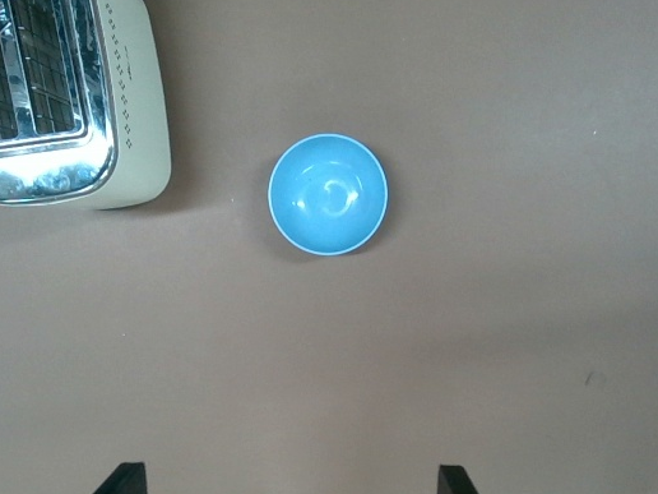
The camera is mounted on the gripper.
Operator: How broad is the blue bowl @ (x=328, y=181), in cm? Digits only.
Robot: 14
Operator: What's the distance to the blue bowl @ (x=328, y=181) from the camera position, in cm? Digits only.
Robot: 60
